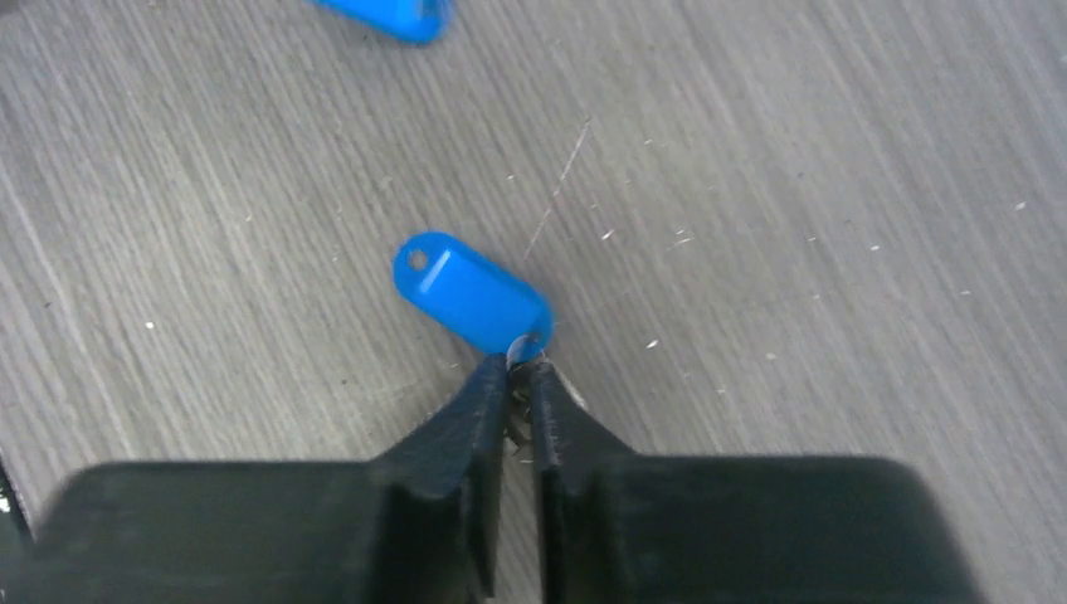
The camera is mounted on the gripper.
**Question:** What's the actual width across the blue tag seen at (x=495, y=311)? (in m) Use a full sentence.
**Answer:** The physical width of the blue tag seen at (x=495, y=311) comes out to 0.021 meters.

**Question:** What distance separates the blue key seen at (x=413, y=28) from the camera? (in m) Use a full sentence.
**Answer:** The range from the camera to the blue key seen at (x=413, y=28) is 0.154 meters.

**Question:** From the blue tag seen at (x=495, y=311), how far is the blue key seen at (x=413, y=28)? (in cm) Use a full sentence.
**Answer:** The direct distance between the blue tag seen at (x=495, y=311) and the blue key seen at (x=413, y=28) works out to 8.5 centimeters.

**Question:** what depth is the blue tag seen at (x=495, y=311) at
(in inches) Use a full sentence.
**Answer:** From the lens, the blue tag seen at (x=495, y=311) is about 5.7 inches away.

